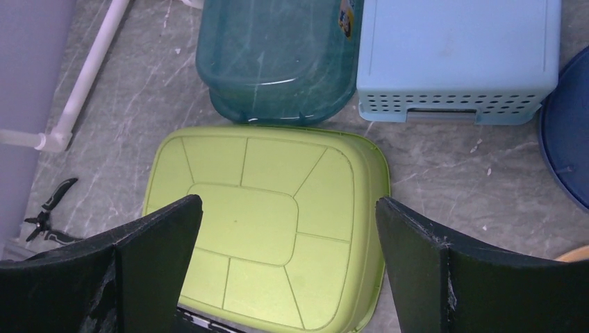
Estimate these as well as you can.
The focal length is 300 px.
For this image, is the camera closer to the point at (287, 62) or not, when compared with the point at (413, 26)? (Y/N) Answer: N
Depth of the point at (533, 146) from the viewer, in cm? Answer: 35.1 cm
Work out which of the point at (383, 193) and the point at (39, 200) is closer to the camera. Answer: The point at (383, 193)
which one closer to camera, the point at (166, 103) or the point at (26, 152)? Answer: The point at (166, 103)
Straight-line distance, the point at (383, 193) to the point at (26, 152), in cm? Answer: 73.7 cm
